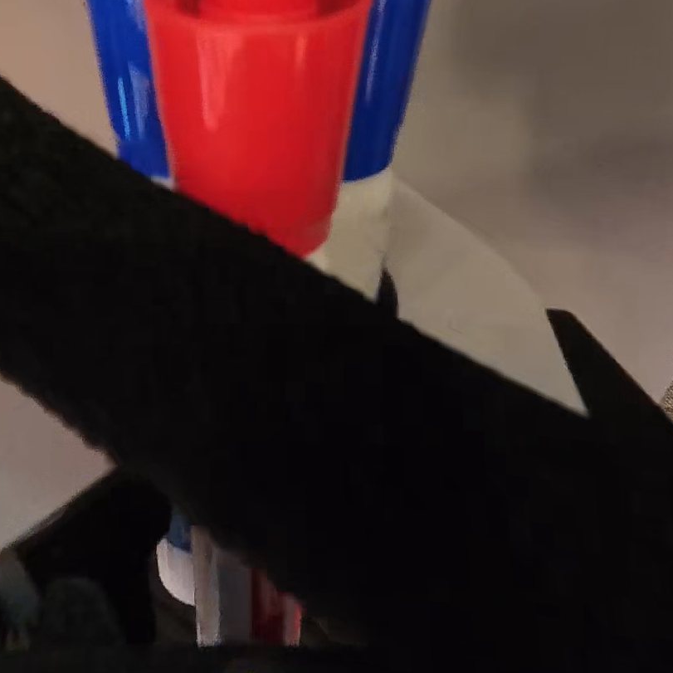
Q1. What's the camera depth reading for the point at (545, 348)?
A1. 8.8 cm

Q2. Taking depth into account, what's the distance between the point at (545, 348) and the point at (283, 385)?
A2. 4.1 cm

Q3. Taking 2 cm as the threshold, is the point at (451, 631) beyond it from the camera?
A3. yes

